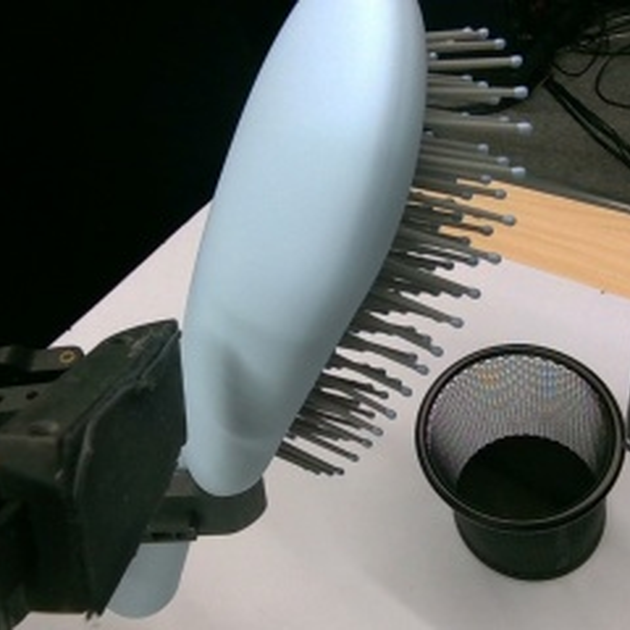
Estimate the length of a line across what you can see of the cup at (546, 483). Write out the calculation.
True size ≈ 12.0 cm
Endpoints: (473, 356), (588, 556)
Apparent size = √((588 − 473)² + (556 − 356)²) = 231 px
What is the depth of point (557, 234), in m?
0.47
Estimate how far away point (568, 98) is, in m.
1.58
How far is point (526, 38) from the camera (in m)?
1.60
